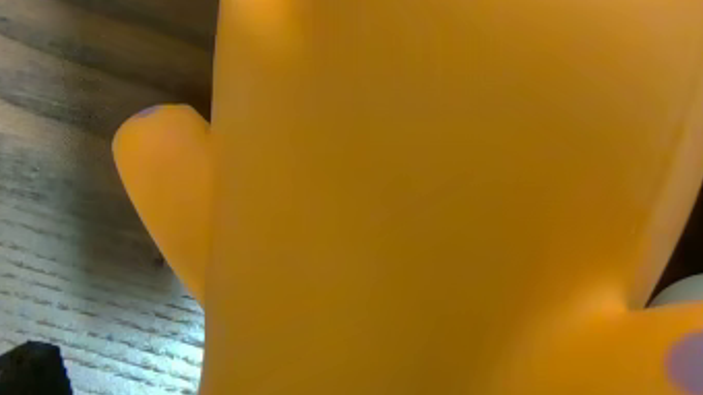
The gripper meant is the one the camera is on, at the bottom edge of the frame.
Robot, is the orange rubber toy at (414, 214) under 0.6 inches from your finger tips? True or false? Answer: false
